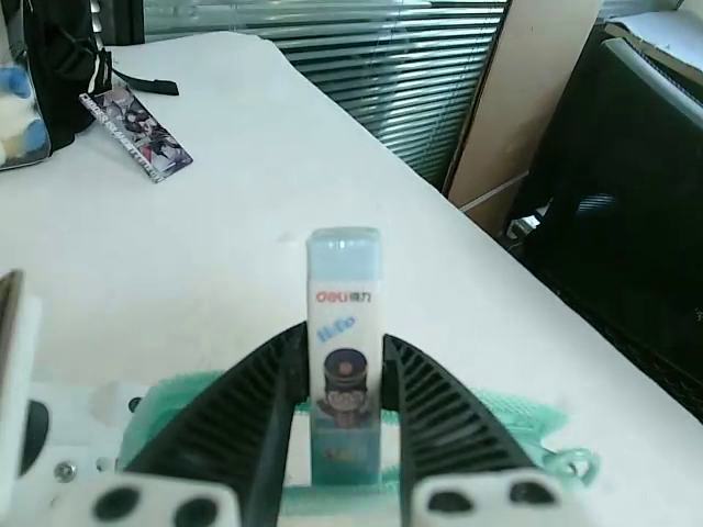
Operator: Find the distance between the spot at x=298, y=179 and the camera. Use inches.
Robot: Looks like 20in.
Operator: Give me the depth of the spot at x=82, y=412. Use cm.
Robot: I'd estimate 30cm.
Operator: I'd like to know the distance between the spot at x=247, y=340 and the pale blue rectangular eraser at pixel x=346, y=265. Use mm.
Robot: I'd say 278mm.
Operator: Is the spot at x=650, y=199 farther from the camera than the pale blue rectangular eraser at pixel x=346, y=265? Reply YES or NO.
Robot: YES
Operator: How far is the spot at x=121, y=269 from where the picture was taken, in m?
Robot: 0.38m.
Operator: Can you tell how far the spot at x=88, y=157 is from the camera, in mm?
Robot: 456mm or so.
